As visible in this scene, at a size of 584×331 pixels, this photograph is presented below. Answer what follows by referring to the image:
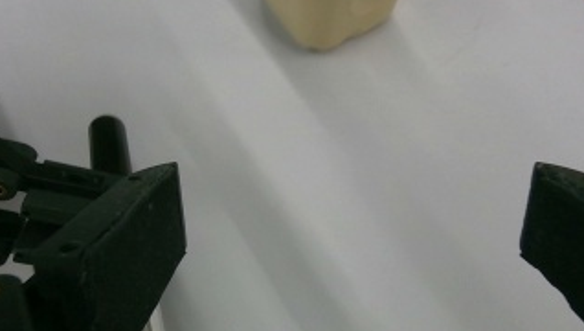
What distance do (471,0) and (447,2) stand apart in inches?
0.79

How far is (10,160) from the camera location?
13.8 centimetres

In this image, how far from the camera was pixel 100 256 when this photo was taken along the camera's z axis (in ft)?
0.215

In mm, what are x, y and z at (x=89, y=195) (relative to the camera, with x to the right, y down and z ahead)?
(-73, 11, 150)

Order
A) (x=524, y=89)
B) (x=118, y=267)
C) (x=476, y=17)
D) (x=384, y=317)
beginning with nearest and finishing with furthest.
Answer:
(x=118, y=267)
(x=384, y=317)
(x=524, y=89)
(x=476, y=17)

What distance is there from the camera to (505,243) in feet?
0.764

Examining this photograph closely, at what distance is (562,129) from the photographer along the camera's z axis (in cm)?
26.0

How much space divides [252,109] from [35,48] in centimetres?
15.4

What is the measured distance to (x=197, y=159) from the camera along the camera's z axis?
9.88 inches

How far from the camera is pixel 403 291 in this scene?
0.224 m

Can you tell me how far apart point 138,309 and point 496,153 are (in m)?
0.243

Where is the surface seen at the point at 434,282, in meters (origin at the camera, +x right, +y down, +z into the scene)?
(0.082, 0.067, 0.225)

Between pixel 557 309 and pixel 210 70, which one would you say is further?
pixel 210 70

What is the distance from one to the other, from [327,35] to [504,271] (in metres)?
0.182

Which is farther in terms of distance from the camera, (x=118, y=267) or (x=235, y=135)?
(x=235, y=135)

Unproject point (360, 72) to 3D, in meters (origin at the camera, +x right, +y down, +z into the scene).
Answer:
(0.048, -0.065, 0.275)

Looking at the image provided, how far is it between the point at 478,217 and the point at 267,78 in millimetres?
163

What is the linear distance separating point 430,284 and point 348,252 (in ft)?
0.165

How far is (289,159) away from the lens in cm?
25.1

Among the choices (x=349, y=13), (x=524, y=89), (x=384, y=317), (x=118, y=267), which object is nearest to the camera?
(x=118, y=267)

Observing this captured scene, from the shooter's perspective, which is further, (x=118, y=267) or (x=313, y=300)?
(x=313, y=300)

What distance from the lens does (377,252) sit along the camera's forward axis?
231 millimetres

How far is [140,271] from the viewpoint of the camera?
7.8 cm
